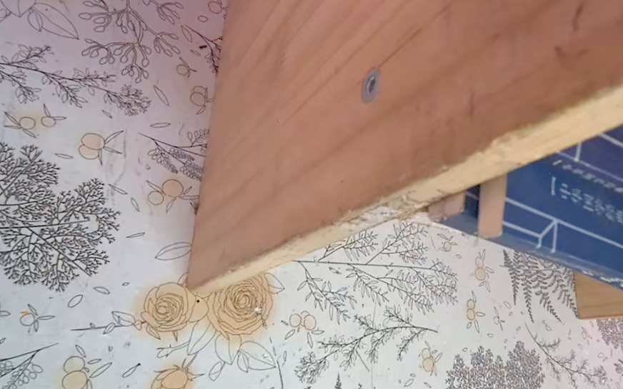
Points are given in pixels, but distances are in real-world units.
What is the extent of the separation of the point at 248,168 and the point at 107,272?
0.11 m

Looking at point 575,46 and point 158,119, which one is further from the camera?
point 158,119

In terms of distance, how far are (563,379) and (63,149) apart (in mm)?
433

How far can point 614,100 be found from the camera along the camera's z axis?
0.07 meters

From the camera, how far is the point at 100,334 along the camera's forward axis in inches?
11.61

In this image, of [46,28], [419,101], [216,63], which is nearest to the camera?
[419,101]

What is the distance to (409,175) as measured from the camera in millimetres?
118

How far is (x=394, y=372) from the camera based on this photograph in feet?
1.17

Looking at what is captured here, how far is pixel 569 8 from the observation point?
3.08 inches

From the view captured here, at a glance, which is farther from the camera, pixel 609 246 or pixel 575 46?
pixel 609 246

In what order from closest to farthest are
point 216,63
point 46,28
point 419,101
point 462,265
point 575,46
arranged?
point 575,46 < point 419,101 < point 46,28 < point 216,63 < point 462,265

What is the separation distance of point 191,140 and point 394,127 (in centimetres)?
23.0

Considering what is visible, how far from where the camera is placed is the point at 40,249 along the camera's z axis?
29.4cm

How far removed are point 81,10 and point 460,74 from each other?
0.29 metres

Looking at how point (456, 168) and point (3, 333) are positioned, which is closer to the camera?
point (456, 168)

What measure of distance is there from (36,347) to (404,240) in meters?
0.23

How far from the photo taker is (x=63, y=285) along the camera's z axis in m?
0.29

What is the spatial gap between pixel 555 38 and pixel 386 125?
5.8cm

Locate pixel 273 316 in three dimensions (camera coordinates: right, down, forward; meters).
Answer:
(-0.020, 0.074, 0.332)

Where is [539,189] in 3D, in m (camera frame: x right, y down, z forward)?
(0.058, -0.001, 0.113)

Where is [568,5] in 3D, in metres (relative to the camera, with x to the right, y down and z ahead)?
(0.047, -0.033, 0.079)

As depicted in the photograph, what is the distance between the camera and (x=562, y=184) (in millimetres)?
116

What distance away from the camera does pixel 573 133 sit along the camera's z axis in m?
0.08
